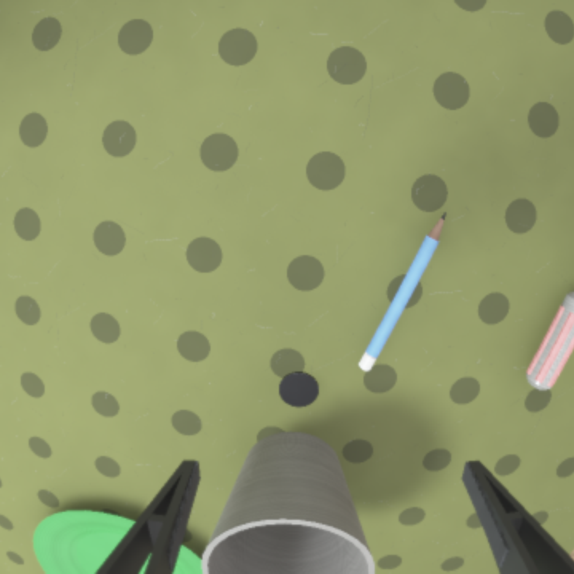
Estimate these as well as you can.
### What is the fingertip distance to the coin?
roughly 0.141 m

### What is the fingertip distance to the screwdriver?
roughly 0.177 m

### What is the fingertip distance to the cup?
roughly 0.101 m

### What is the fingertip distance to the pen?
roughly 0.133 m

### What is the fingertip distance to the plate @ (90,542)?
roughly 0.298 m

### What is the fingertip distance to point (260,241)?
roughly 0.140 m

